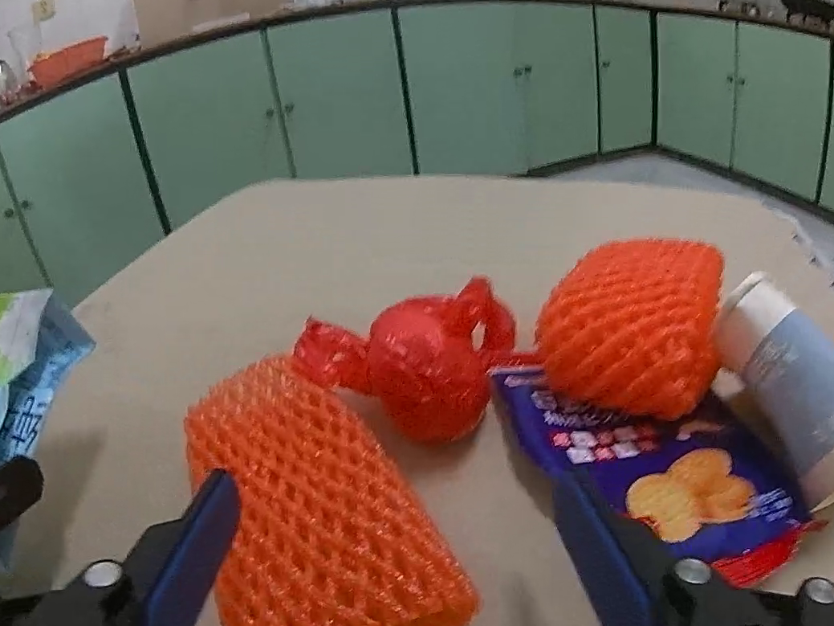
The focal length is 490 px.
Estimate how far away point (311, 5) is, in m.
1.315
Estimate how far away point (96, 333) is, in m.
0.307
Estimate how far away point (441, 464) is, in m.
0.181
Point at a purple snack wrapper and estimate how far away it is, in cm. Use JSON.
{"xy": [661, 476], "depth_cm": 14.0}
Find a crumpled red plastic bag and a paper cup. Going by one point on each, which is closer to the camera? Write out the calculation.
Crumpled red plastic bag: pixel (429, 378), depth ≈ 16.3 cm
Paper cup: pixel (807, 387), depth ≈ 11.5 cm
Comparison: 11.5 < 16.3
Answer: paper cup
